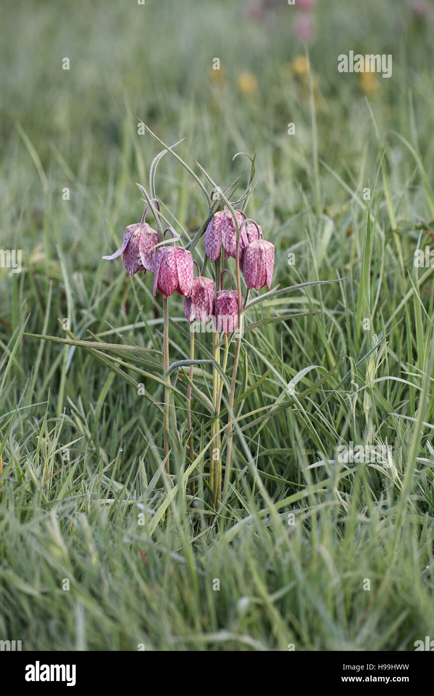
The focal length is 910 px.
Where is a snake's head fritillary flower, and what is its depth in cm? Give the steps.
Location: (137, 248)
Endpoints: (130, 274), (146, 223)
Size in pixels = √((146 − 130)² + (274 − 223)²) = 53 px
Physical size ≈ 3.9 cm
Depth = focal length × physical size / size in pixels = 910 × 3.9 / 53 = 67.0 cm
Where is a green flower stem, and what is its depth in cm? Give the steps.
Location: (235, 361)
Endpoints: (225, 494), (231, 207)
Size in pixels = √((231 − 225)² + (494 − 207)²) = 287 px
Physical size ≈ 21.9 cm
Depth = focal length × physical size / size in pixels = 910 × 21.9 / 287 = 69.4 cm
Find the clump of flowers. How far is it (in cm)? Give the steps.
Location: (212, 317)
Endpoints: (193, 492), (204, 169)
Size in pixels = √((204 − 193)² + (492 − 169)²) = 323 px
Physical size ≈ 24.0 cm
Depth = focal length × physical size / size in pixels = 910 × 24.0 / 323 = 67.6 cm
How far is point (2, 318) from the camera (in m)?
0.914
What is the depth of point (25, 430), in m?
0.796
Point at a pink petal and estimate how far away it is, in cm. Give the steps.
Location: (232, 232)
Endpoints: (229, 210), (233, 257)
Size in pixels = √((233 − 229)² + (257 − 210)²) = 47 px
Physical size ≈ 3.4 cm
Depth = focal length × physical size / size in pixels = 910 × 3.4 / 47 = 65.8 cm
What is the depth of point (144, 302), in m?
0.912
